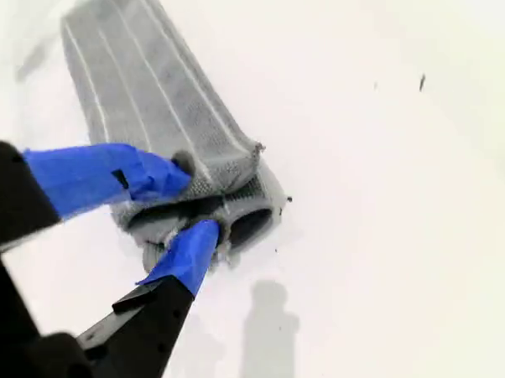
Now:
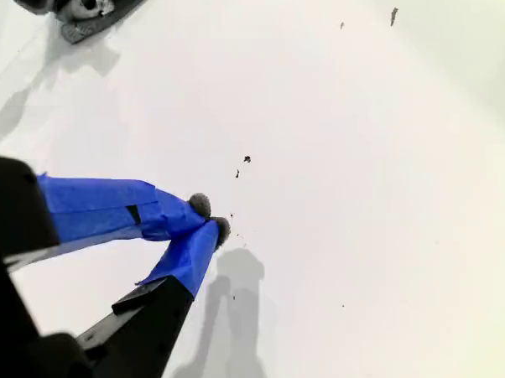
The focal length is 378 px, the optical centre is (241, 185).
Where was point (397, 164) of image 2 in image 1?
[425, 228]
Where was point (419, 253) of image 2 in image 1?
[442, 304]
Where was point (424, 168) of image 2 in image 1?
[448, 234]
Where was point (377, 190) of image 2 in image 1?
[408, 248]
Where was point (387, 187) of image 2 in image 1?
[416, 246]
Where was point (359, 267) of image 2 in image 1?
[391, 311]
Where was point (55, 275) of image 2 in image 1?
[116, 292]
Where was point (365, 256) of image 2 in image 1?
[396, 302]
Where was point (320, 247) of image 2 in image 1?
[358, 291]
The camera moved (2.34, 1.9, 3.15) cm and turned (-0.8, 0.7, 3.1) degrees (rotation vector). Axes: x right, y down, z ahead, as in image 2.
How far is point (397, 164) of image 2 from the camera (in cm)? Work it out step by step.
In image 1: (425, 228)
Lens distortion: small
Corrected for the turn = (425, 228) rotated by (0.8, -0.7, -3.1) degrees = (421, 213)
Disparity in y = 213 − 164 = 49 px
Pixels from centre = 213 − 185 = 28 px
Depth = (focal length × move down − pixels from centre × move ahead) ÷ disparity = (378 × 1.9 − 28 × 3.15) ÷ 49 = (718.2 − 88.2) ÷ 49 = 630 ÷ 49 = 12.9 cm
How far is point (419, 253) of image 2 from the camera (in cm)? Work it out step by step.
In image 1: (442, 304)
Lens distortion: small
Corrected for the turn = (442, 304) rotated by (0.8, -0.7, -3.1) degrees = (441, 287)
Disparity in y = 287 − 253 = 34 px
Pixels from centre = 287 − 185 = 102 px
Depth = (focal length × move down − pixels from centre × move ahead) ÷ disparity = (378 × 1.9 − 102 × 3.15) ÷ 34 = (718.2 − 321.3) ÷ 34 = 396.9 ÷ 34 = 11.7 cm
